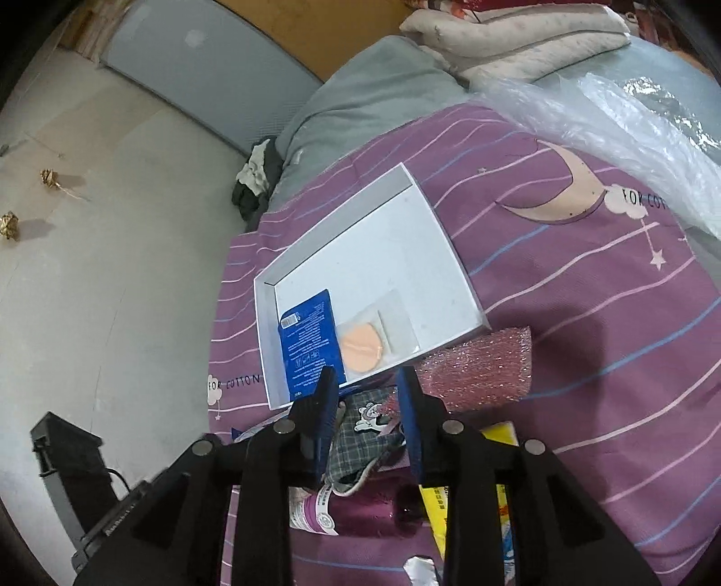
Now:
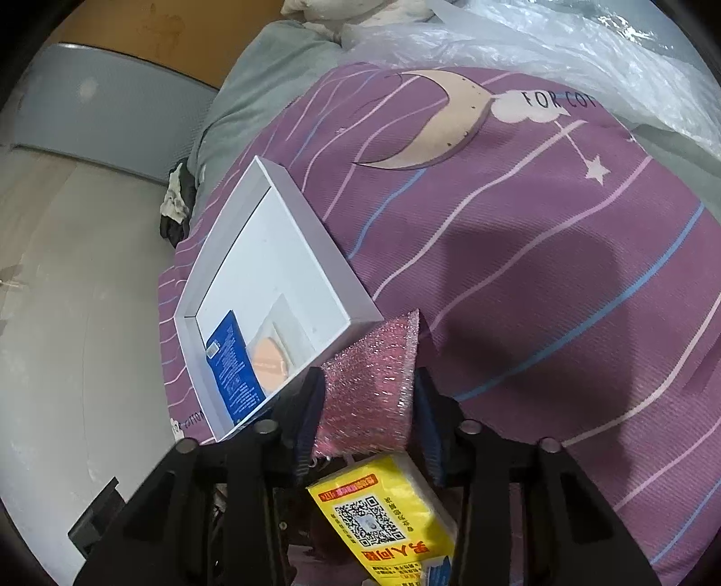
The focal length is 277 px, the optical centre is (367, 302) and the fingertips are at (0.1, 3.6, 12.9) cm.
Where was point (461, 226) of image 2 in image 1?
[570, 275]
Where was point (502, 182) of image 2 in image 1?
[600, 251]
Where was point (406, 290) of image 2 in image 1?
[519, 310]
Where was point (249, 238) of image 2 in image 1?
[367, 230]
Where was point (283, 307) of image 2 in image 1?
[394, 300]
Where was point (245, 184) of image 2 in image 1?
[383, 182]
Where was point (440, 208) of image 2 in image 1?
[558, 258]
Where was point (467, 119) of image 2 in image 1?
[588, 200]
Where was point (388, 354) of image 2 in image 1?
[501, 355]
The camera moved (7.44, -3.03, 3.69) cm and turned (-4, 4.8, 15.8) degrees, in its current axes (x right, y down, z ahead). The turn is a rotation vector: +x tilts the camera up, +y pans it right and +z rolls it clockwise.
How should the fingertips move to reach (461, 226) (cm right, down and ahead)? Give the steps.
Same point in image 1: (570, 275)
Lens distortion: too large to triangulate
Depth by eye ≈ 13.6 cm
Right of the camera ≈ 5.0 cm
Down from the camera ≈ -4.0 cm
From the fingertips = (right, down, depth) - fingertips = (5.0, -4.0, 13.6) - (0.1, 3.6, 12.9) = (4.9, -7.6, 0.7) cm
If I closed now, would that point be between the fingertips? no
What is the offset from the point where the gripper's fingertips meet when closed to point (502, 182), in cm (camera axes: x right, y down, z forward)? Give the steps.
Same point in image 1: (600, 251)
Lens distortion: too large to triangulate
Depth by eye ≈ 12.3 cm
Right of the camera ≈ 7.1 cm
Down from the camera ≈ -6.3 cm
From the fingertips = (right, down, depth) - fingertips = (7.1, -6.3, 12.3) - (0.1, 3.6, 12.9) = (7.0, -9.9, -0.6) cm
If I closed now, would that point be between the fingertips? no
